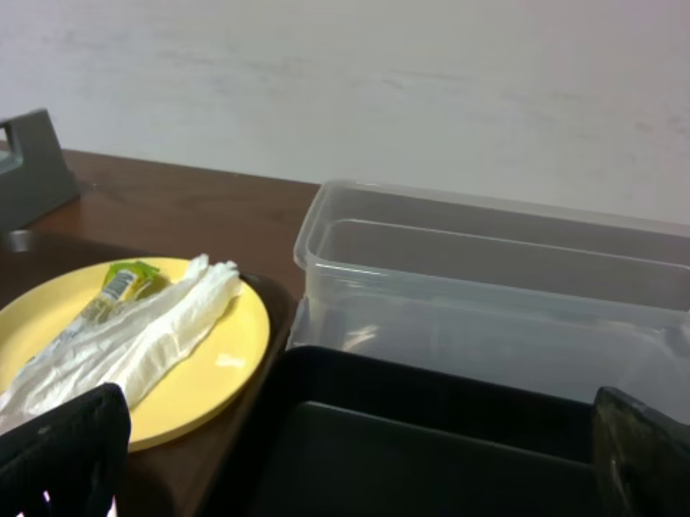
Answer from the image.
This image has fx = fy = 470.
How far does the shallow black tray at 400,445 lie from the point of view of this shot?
Approx. 287 mm
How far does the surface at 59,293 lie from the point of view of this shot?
Approx. 358 mm
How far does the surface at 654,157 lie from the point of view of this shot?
Approx. 552 mm
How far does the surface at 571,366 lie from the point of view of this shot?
Approx. 285 mm
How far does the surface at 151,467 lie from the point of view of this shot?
Approx. 260 mm
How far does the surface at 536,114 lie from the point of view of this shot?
Approx. 546 mm
